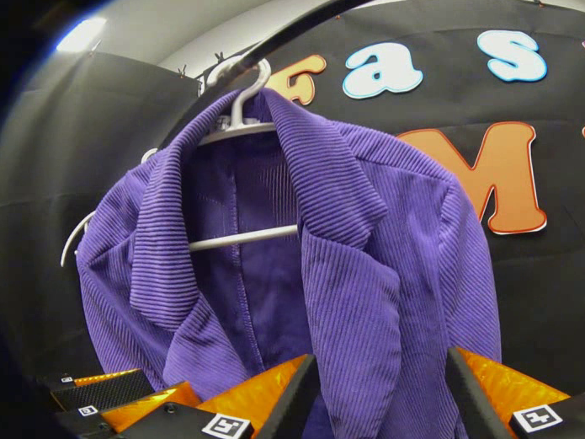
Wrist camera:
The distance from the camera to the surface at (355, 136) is 20.8 cm.
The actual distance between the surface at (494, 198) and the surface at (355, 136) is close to 51.6 cm.
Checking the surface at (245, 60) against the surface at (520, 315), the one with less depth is the surface at (245, 60).
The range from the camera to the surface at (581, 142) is 36.3 cm.
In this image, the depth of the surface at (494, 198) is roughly 50.6 cm.
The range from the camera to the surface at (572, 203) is 39.2 cm.
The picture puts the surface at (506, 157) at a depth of 48.4 cm.
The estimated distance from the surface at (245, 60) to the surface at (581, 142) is 78.3 cm.
